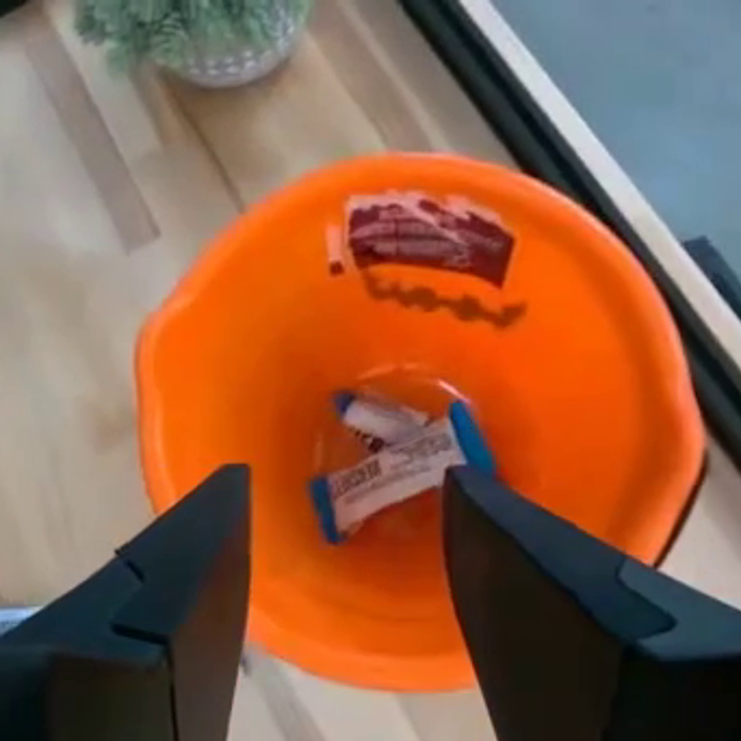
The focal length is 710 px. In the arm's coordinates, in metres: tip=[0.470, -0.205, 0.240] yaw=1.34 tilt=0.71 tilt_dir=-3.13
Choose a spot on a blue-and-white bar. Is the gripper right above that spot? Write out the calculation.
Blue-and-white bar: pixel (391, 466)
Going straight down, the gripper lands at: (419, 577)
Error right in the image ≈ -0.010 m
Error up in the image ≈ 0.049 m
Image right, in the arm's axes = (cos(yaw), sin(yaw)) = (cos(1.34), sin(1.34)) = (0.229, 0.973)
Image up, in the arm's axes = (-sin(yaw), cos(yaw)) = (-0.973, 0.229)
Move = error right × image right + error up × image up = -0.010 × (0.229, 0.973) + 0.049 × (-0.973, 0.229) = (-0.050, 0.001) m
Goal = tip + move = (0.470, -0.205) + (-0.050, 0.001) = (0.420, -0.204) m
Distance to move = √((-0.050)² + 0.001²) = 0.050 m
Lined up (within 0.02 m)? 0.050 ≥ 0.02, so no
